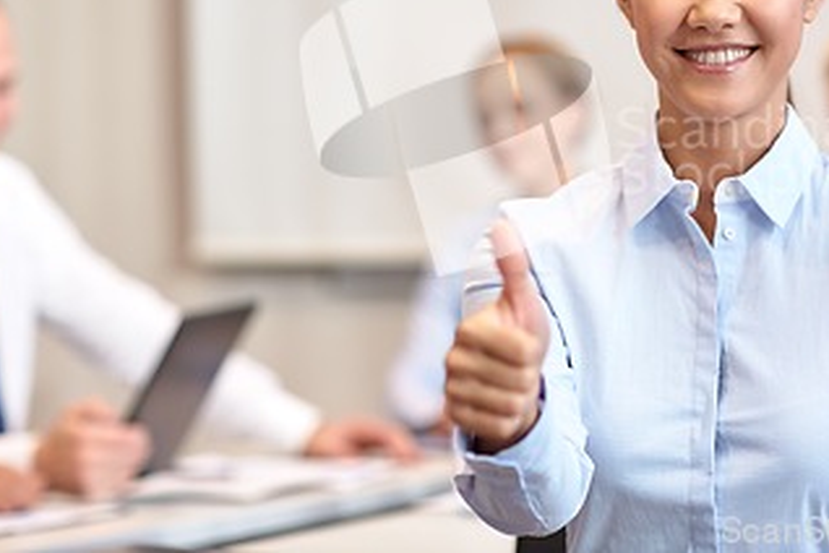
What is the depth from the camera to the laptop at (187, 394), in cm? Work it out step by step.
Edge pixels: (234, 303), (139, 475)
Actual size across the view: about 26.3 cm
Apparent size = sqrt((234 - 139)^2 + (475 - 303)^2) = 196 px
Focal length: about 2090 px
Distance = focal length * actual size / apparent size = 2090 * 26.3 / 196 = 280.4 cm
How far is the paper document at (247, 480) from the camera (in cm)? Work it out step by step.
Edge pixels: (141, 478), (377, 476)
Actual size across the view: about 32.7 cm
Apparent size = sqrt((377 - 141)^2 + (478 - 476)^2) = 236 px
Distance = focal length * actual size / apparent size = 2090 * 32.7 / 236 = 289.6 cm
